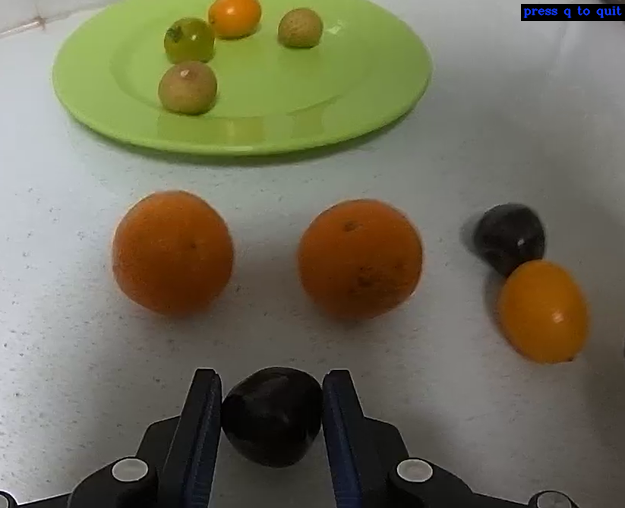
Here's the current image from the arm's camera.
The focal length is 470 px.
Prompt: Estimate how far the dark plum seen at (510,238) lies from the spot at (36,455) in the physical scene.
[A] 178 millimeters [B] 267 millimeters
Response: [A] 178 millimeters

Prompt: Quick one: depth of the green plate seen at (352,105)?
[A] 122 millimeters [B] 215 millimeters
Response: [B] 215 millimeters

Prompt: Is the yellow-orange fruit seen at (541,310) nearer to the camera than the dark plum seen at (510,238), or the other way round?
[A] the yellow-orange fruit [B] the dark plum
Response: [A] the yellow-orange fruit

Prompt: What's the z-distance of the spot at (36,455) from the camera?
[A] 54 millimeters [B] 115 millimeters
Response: [B] 115 millimeters

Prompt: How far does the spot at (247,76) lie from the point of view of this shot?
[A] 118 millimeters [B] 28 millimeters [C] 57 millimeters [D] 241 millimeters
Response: [D] 241 millimeters

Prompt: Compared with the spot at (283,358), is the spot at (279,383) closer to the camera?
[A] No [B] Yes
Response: [B] Yes

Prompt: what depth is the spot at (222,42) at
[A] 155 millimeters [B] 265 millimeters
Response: [B] 265 millimeters

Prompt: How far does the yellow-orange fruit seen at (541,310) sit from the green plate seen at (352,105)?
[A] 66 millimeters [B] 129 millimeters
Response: [B] 129 millimeters

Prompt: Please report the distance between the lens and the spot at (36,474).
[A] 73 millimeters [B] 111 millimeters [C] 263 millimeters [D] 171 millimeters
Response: [B] 111 millimeters

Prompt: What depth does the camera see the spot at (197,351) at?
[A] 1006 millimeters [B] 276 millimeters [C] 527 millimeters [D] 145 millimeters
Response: [D] 145 millimeters

